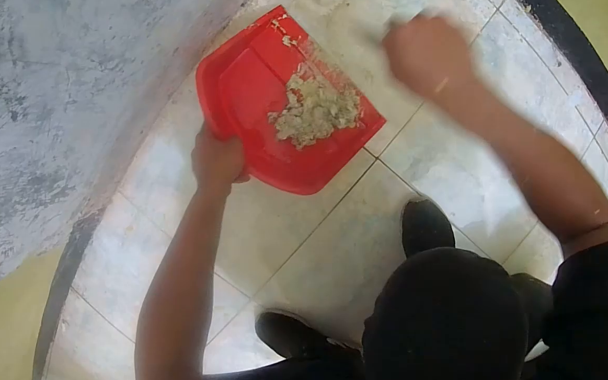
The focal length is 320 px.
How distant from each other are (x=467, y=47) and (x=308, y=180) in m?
0.309

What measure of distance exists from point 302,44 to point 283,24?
5.1cm

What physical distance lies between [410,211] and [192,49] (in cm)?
48.7

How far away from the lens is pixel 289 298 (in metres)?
0.651

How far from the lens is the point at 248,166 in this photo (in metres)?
0.512

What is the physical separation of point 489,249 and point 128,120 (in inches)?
29.88

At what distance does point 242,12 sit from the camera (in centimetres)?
51.0

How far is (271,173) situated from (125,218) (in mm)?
387

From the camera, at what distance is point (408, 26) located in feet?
0.853

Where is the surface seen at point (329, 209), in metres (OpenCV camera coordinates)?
(0.048, 0.036, 0.602)

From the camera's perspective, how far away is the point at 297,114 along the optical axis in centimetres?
53.5

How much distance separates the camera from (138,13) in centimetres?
30.0

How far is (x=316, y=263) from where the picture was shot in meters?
0.630

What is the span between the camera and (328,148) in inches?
21.27

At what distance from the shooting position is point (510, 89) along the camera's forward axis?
0.524m

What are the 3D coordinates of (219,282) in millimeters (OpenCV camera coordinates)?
(-185, 203, 665)

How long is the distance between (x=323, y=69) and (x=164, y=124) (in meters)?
0.322

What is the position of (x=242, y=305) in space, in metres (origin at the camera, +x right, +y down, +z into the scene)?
(-0.138, 0.259, 0.674)
